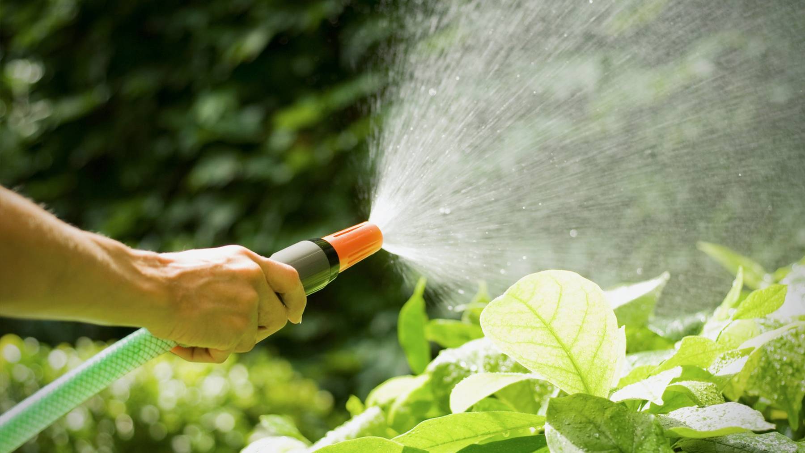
what depth is the spray nozzle at
Report lengths in cm. 59.1 centimeters.
Could you check if the orange nozzle tip is closer to the camera than 40 centimeters? Yes or no? No.
Seen from the camera, which is farther off, pixel (622,149) or pixel (99,297)? Pixel (622,149).
Compute the norm of the vector from the orange nozzle tip at (355,243) to the spray nozzle at (330,254). Report lengths in cm. 3.1 centimeters.
From the camera, how far is pixel (465,201) (cm)? 80.7 centimeters.
Find the distance between pixel (795,311) and the camera. Report lengths in cm. 48.6 centimeters.
